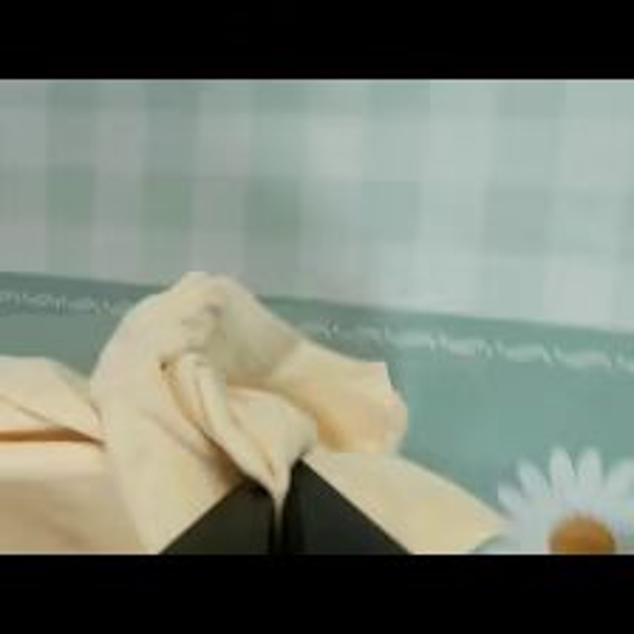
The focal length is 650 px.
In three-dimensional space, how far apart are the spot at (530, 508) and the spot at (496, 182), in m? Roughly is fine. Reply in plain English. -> The spot at (530, 508) and the spot at (496, 182) sit about 0.21 meters from each other.
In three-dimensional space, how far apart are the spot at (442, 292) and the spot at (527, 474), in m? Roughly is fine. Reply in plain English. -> The spot at (442, 292) and the spot at (527, 474) sit about 0.13 meters from each other.
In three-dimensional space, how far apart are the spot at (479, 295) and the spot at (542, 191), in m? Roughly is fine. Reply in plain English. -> The spot at (479, 295) and the spot at (542, 191) sit about 0.07 meters from each other.
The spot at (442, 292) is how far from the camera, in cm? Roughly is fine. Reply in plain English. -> Seen from the camera, the spot at (442, 292) lies at a depth of 42 centimeters.
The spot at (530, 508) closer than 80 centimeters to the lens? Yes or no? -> Yes.
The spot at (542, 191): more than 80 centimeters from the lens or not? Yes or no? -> No.
